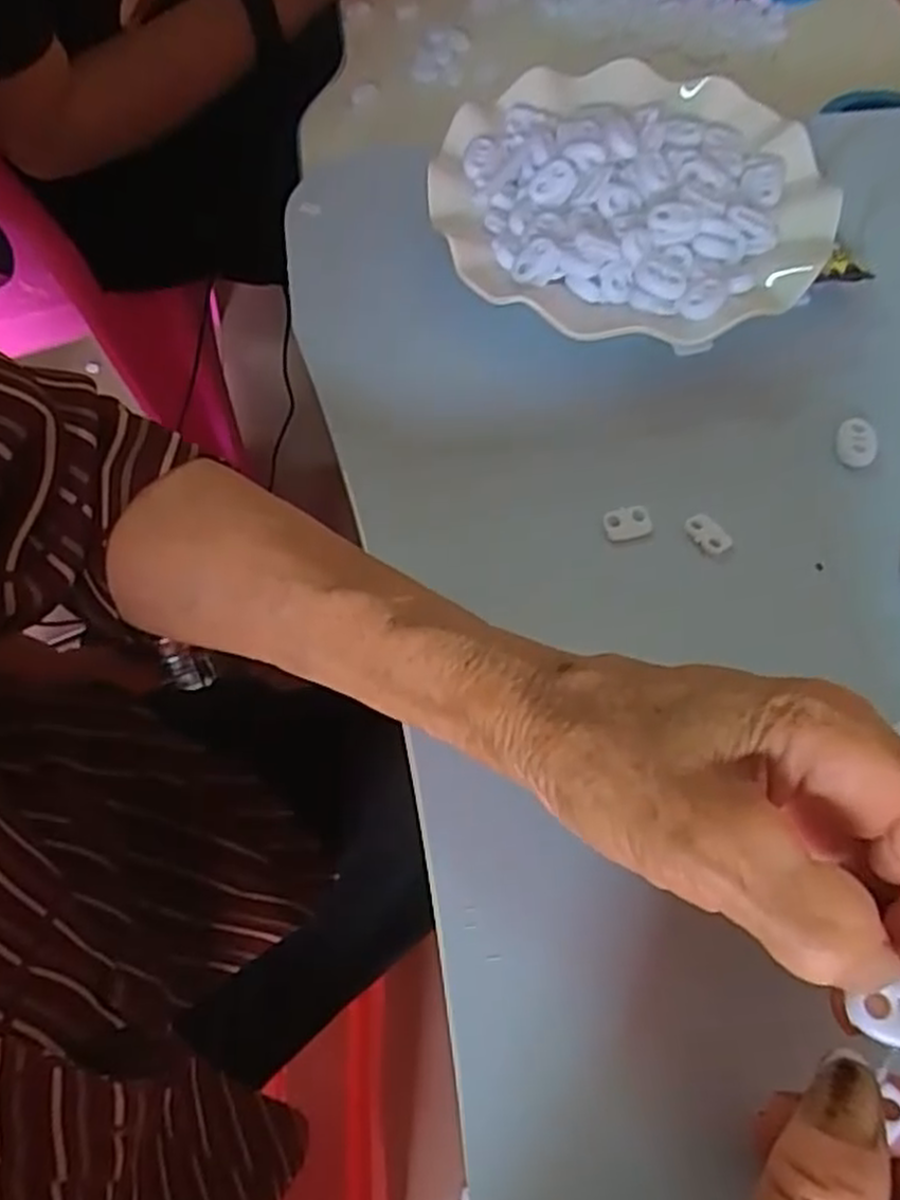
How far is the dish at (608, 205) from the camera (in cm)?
37.8
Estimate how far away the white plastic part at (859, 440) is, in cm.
33.3
